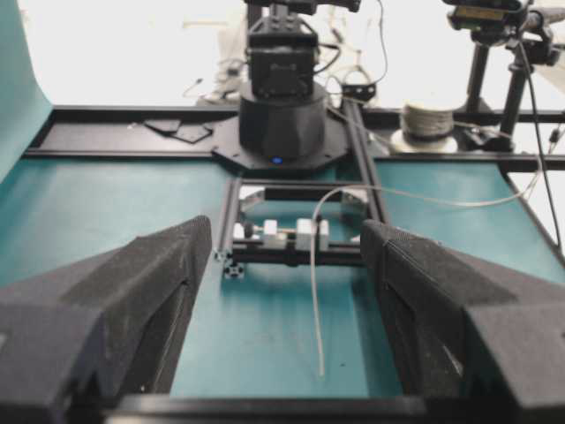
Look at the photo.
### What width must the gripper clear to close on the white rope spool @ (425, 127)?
roughly 7.4 cm

